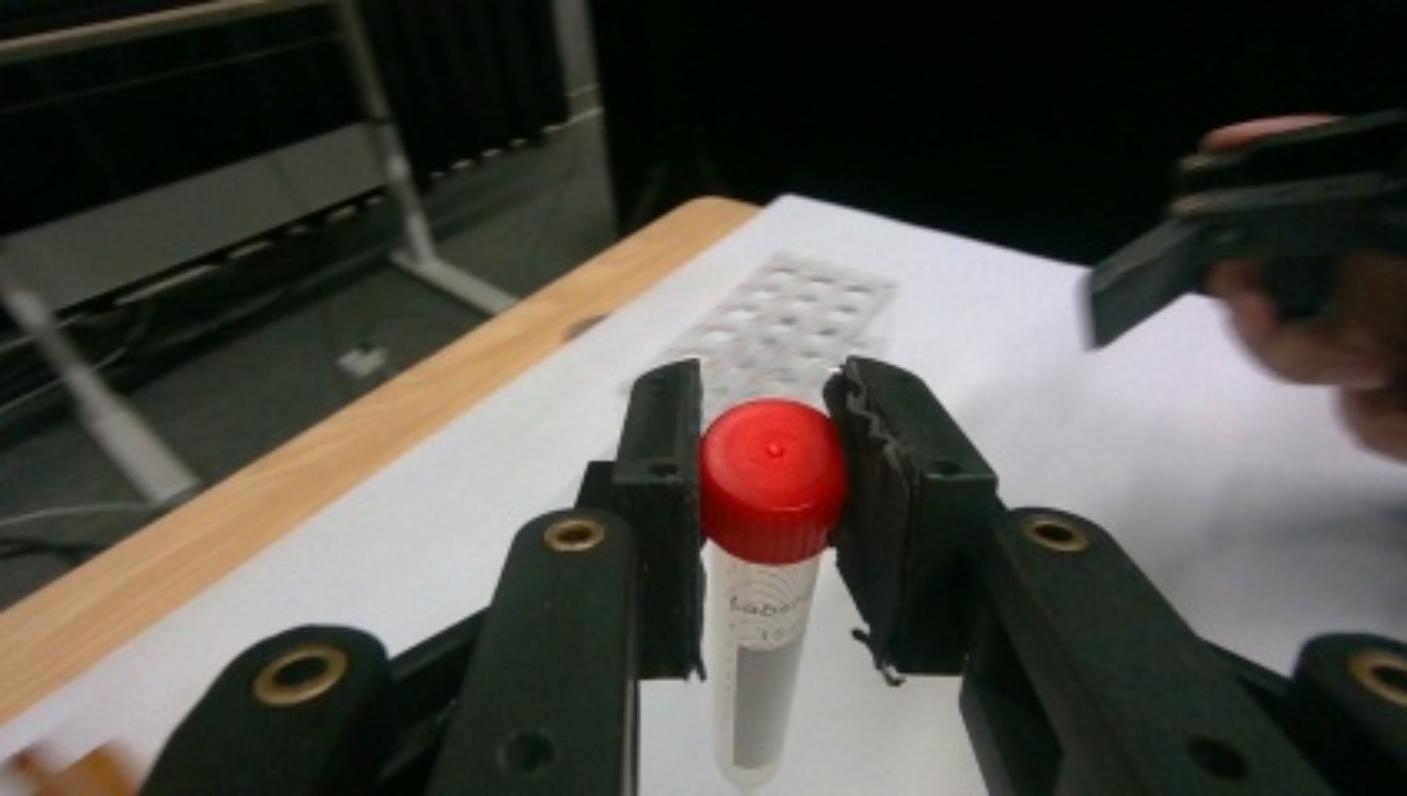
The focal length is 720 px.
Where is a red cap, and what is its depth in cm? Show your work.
Position in the image: (768, 456)
Opposite edges: (773, 399), (773, 562)
Size in pixels = 562 - 399 = 163 px
Real size ≈ 2.2 cm
Distance = focal length * real size / size in pixels = 720 * 2.2 / 163 = 9.7 cm
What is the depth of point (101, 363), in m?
1.555
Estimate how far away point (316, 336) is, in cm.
165.4
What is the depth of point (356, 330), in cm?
166.9
